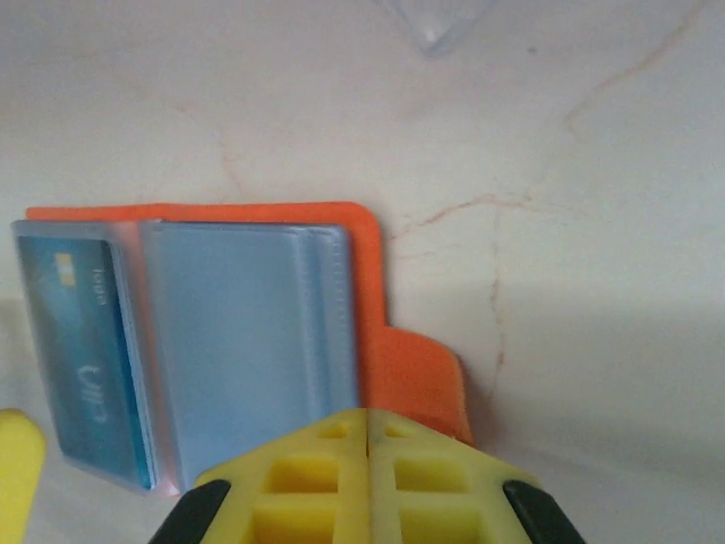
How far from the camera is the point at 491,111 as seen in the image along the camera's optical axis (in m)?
0.09

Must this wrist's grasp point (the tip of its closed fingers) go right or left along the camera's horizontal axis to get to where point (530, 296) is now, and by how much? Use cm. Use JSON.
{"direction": "right", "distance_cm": 3.4}

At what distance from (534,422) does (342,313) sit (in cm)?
4.9

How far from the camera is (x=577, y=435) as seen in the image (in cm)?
9.4

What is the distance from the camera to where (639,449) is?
0.09 meters

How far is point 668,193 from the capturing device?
0.08 m

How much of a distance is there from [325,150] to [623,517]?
10.4 cm

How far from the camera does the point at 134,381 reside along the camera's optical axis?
14.0 centimetres

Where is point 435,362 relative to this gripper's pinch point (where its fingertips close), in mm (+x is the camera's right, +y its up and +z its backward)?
(16, 13, -9)

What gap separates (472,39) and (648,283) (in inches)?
2.27

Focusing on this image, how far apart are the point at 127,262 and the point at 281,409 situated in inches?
2.52

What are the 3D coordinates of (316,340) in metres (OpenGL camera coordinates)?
(-0.010, -0.016, -0.107)

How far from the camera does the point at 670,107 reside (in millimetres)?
75

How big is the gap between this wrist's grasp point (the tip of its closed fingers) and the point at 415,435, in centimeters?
1.8

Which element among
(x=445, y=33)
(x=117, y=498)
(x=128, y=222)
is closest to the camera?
(x=445, y=33)

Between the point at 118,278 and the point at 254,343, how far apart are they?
0.168ft

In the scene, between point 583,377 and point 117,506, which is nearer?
point 583,377

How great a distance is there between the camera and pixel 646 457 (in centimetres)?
8.9

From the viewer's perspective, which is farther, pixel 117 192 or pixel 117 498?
pixel 117 498

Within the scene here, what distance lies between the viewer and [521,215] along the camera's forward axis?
0.09m

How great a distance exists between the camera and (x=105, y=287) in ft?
0.44

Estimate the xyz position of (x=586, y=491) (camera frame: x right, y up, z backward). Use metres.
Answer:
(0.049, -0.048, -0.096)

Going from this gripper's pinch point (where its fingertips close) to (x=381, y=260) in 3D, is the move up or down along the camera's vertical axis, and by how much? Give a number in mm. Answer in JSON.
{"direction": "up", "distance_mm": 36}

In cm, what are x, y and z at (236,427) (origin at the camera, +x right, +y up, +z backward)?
(-3.5, -4.3, -12.4)

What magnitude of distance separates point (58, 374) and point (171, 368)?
61mm

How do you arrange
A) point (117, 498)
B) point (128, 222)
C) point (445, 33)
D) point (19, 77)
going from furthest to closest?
point (117, 498) > point (19, 77) > point (128, 222) > point (445, 33)
